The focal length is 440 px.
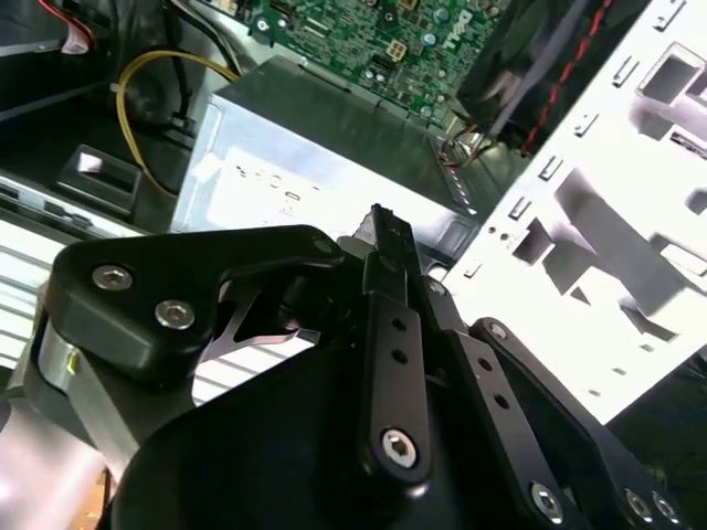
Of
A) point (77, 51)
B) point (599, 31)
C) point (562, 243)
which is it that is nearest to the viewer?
point (599, 31)

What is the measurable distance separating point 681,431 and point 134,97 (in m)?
2.43

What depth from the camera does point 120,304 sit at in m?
0.07

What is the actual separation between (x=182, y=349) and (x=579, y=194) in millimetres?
377

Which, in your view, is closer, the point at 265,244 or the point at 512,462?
the point at 512,462

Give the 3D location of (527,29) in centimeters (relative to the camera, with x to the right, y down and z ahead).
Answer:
(8.4, -11.1, 20.7)

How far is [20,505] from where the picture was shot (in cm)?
38.2

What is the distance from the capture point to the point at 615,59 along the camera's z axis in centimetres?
16.5

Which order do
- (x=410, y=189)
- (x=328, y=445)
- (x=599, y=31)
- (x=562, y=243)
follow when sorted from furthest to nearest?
(x=562, y=243) → (x=410, y=189) → (x=599, y=31) → (x=328, y=445)

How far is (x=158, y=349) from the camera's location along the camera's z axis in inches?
2.74

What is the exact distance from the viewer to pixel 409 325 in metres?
0.10

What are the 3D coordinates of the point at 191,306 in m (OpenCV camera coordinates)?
(-0.029, 0.008, 0.079)

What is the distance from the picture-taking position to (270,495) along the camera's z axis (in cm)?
5.9

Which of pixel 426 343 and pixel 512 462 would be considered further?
pixel 426 343

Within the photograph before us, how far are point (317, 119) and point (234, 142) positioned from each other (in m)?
0.05

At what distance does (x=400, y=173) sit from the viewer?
22.6cm

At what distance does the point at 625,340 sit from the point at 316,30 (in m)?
0.43

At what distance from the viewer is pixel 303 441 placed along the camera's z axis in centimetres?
6.8

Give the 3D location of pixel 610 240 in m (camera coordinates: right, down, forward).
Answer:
(0.196, -0.016, 0.330)

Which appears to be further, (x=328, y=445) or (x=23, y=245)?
(x=23, y=245)

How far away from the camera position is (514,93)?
0.19 metres

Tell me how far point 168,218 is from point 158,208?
1.0cm

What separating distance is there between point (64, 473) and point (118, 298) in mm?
450
